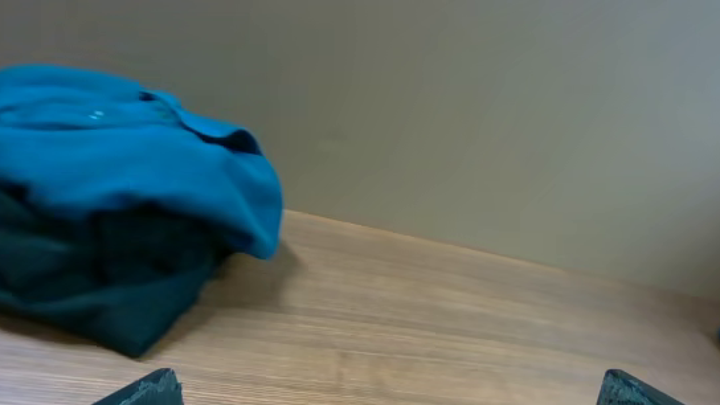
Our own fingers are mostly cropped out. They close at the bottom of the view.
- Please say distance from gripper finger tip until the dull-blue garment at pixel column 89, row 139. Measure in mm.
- 353 mm
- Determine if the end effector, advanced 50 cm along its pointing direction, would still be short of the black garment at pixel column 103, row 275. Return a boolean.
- false
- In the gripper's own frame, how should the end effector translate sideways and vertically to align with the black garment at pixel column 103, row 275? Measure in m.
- 0.220 m to the left, then 0.095 m down
